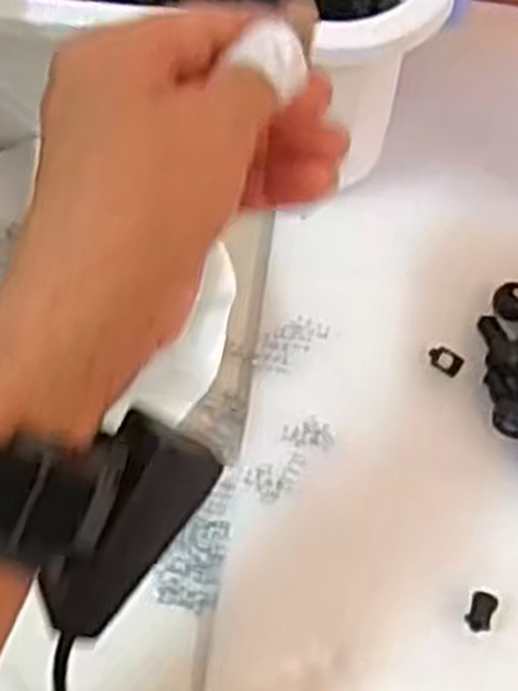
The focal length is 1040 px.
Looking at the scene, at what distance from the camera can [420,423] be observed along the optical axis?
0.44m

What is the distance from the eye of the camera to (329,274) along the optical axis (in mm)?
484

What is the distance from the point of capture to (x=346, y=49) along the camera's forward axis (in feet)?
1.28

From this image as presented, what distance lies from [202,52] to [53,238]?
8.7 centimetres

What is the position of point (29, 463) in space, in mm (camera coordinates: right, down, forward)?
(-58, 30, 260)

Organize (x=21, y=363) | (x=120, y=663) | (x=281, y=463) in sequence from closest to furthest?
(x=21, y=363), (x=120, y=663), (x=281, y=463)

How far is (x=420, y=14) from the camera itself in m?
0.40

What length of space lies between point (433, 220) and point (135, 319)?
0.27 meters

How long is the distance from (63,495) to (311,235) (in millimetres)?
256

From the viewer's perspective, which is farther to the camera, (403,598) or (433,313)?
(433,313)

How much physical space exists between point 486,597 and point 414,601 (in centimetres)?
2.8

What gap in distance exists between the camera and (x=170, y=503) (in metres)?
0.32

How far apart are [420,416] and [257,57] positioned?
0.19m

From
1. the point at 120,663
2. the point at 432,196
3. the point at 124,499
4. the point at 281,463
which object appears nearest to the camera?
the point at 124,499

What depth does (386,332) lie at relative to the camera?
46.7 centimetres

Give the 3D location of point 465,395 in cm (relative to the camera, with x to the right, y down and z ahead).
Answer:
(8.8, 2.1, 44.9)

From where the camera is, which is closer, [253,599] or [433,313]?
[253,599]

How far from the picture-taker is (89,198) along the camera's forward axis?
26.8cm

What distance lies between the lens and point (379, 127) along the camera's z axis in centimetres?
50.6

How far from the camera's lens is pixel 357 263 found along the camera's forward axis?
0.49 meters

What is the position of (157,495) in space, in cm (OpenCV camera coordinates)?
(-3.1, 4.5, 31.1)

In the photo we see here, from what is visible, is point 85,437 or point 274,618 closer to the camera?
point 85,437

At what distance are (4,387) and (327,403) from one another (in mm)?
212
